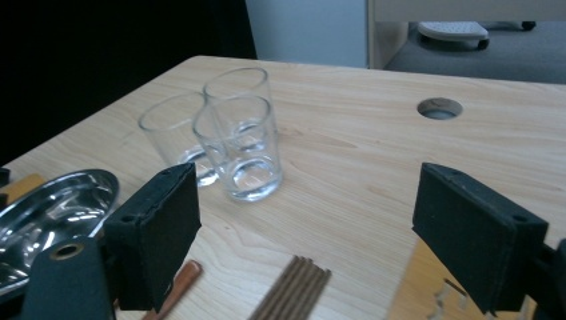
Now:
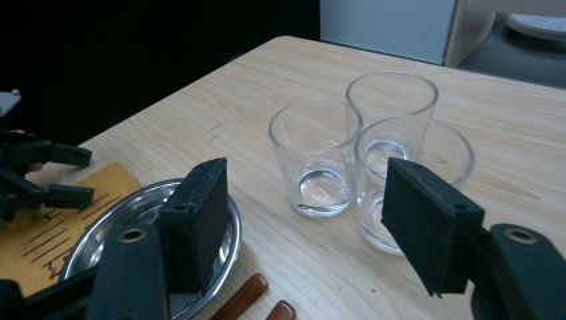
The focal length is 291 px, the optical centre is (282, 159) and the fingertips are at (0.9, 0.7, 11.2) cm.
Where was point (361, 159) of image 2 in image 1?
[200, 133]
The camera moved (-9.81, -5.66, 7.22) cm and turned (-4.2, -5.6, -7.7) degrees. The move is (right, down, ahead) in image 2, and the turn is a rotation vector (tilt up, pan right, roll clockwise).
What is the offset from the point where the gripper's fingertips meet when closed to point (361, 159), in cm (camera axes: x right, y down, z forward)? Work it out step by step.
Same point in image 1: (200, 133)
Lens distortion: small
Corrected for the turn = (200, 133) rotated by (4.2, 5.6, 7.7) degrees = (235, 103)
Shift in x = 235 − 361 = -126 px
Pixels from centre = 235 − 282 = -47 px
Depth = (focal length × move right − pixels from centre × move ahead) / shift = (291 × (-9.81) − (-47) × 7.22) / (-126) = (-2854.71 − (-339.34)) / (-126) = -2515.37 / (-126) = 20.0 cm
Right of the camera = (x − centre x) × depth / focal length = (361 − 282) × 20.0 / 291 = 5.4 cm
Down from the camera = (y − centre y) × depth / focal length = (159 − 159) × 20.0 / 291 = 0.0 cm
From the fingertips = (right, down, depth) − fingertips = (5.4, 0.0, 20.0) − (0.9, 0.7, 11.2) = (4.5, -0.7, 8.8) cm
Between the fingers? no
